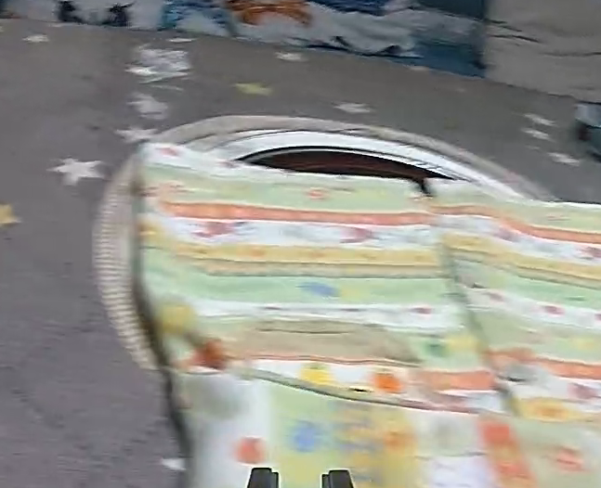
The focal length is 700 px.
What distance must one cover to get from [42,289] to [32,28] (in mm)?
385

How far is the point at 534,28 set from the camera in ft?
6.87

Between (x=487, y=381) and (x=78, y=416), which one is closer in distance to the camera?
(x=78, y=416)

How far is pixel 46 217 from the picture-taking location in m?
0.31

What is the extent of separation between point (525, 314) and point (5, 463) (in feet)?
0.80

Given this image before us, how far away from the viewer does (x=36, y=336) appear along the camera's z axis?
0.796 ft

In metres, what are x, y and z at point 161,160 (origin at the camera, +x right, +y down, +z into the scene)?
(-0.074, -0.046, 0.365)

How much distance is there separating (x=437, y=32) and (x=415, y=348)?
2020mm

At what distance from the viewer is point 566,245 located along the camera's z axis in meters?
0.41

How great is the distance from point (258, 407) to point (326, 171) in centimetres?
23.3

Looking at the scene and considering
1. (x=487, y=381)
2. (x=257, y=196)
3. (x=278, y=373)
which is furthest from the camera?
(x=257, y=196)

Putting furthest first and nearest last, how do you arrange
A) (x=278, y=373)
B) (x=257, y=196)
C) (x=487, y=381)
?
(x=257, y=196) → (x=487, y=381) → (x=278, y=373)

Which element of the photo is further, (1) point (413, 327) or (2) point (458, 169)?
(2) point (458, 169)

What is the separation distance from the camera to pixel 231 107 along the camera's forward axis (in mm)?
472

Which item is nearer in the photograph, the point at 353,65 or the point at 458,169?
the point at 458,169

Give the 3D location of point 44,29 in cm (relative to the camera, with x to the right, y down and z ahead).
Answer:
(-22.4, -19.4, 56.2)

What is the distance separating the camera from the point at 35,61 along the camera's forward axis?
19.14 inches

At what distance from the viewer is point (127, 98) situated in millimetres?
450

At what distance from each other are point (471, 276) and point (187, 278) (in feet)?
0.47

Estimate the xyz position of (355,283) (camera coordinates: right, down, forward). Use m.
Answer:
(0.025, 0.018, 0.319)

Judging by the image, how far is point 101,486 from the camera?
194mm

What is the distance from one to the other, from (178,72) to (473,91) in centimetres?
28.5

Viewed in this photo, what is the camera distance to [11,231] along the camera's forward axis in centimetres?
29.6
